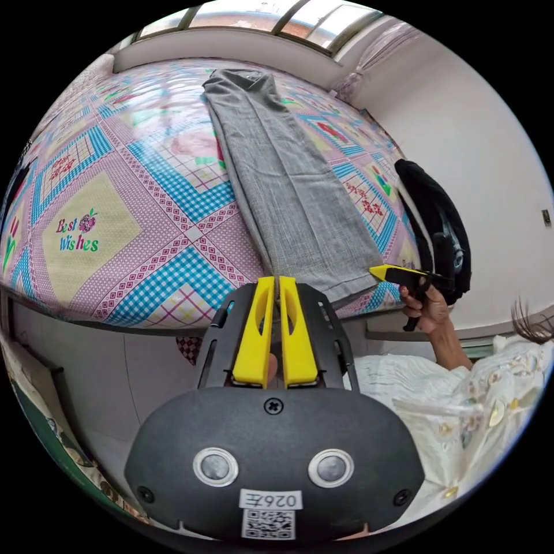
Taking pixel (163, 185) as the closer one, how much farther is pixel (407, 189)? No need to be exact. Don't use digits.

two hundred ninety-two millimetres

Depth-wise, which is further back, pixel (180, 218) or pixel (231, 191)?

pixel (231, 191)

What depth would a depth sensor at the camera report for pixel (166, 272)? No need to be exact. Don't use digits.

one hundred thirty-three millimetres

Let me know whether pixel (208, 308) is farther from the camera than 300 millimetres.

no

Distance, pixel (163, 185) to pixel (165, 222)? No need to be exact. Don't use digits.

fifty-four millimetres

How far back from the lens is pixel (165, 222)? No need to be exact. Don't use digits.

one hundred thirty-nine millimetres

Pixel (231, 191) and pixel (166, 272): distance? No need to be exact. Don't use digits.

one hundred twenty-two millimetres

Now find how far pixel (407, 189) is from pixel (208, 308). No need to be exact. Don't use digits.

seven hundred twenty-four millimetres

